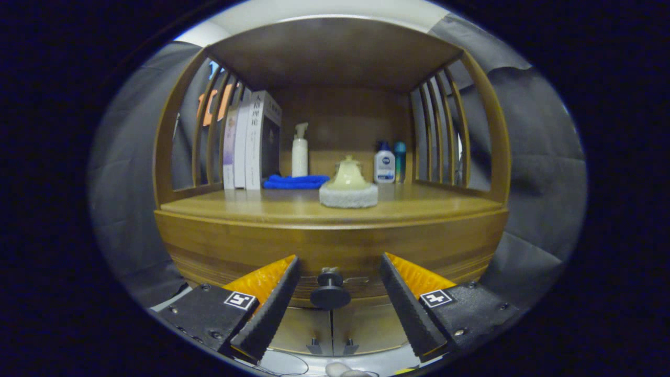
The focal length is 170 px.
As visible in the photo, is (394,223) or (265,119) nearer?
(394,223)

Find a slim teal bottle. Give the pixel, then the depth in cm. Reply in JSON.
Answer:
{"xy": [400, 161], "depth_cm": 53.7}

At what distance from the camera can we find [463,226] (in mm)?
146

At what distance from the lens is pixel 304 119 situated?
54.0cm

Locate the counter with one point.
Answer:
[293, 209]

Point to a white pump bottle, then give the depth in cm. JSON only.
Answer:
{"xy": [299, 152], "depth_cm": 48.5}

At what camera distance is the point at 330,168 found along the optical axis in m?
0.569

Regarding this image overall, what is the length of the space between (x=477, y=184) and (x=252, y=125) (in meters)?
0.939

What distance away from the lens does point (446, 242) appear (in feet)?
0.486

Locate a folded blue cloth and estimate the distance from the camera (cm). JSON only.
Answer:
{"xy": [296, 181], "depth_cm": 38.9}

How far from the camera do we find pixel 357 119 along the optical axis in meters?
0.551

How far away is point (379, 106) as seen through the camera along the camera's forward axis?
54.6cm

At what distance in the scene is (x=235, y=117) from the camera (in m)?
0.330

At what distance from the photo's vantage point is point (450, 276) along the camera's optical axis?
16.1 centimetres

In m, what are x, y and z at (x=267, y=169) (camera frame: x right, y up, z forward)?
(-0.184, 0.061, 0.398)

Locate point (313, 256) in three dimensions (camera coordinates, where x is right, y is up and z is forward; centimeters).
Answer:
(-2.4, -6.8, 14.1)

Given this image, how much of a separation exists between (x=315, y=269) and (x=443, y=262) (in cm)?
14.6

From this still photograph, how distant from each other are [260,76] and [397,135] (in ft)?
1.732

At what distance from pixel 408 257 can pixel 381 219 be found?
59mm

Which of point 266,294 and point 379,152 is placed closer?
point 266,294

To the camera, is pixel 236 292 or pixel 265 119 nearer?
pixel 236 292
